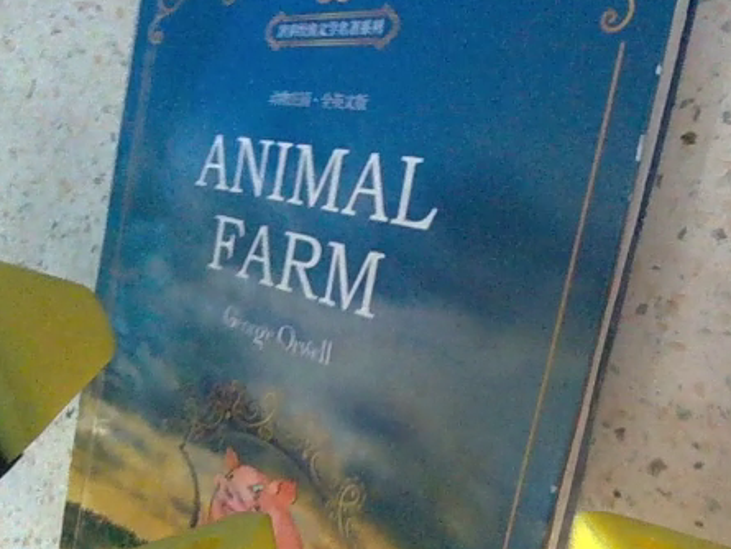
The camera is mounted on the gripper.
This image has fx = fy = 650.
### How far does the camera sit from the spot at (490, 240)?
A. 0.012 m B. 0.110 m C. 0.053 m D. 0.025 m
B.

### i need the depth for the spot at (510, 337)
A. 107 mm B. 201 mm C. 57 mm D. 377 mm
A.

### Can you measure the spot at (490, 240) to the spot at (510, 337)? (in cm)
1.7 cm

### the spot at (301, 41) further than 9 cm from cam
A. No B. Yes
B.

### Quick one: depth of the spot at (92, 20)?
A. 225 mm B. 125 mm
A.

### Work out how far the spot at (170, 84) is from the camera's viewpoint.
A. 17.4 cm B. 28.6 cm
A.

